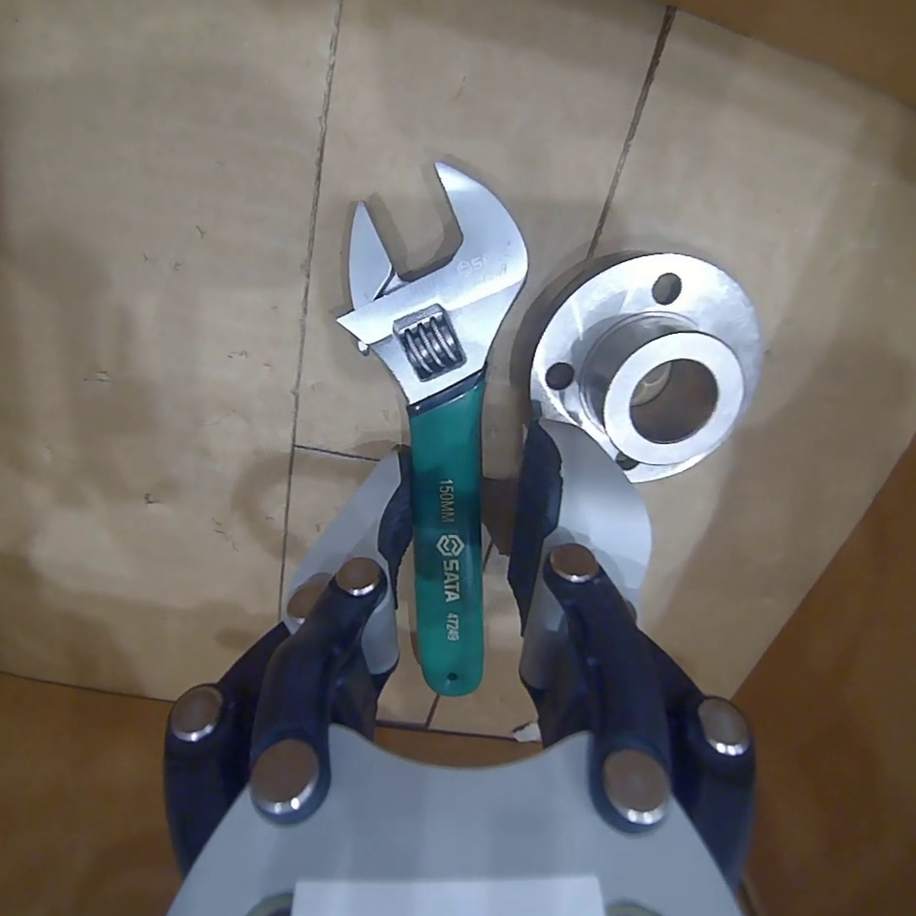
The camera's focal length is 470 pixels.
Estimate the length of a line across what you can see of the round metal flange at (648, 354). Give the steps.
Physical size ≈ 5.0 cm
Edges: (565, 294), (739, 420)
Size in pixels = √((739 - 565)² + (420 - 294)²) = 215 px
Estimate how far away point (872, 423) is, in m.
0.127
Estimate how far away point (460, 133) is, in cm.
9.2
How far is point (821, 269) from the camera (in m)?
0.107
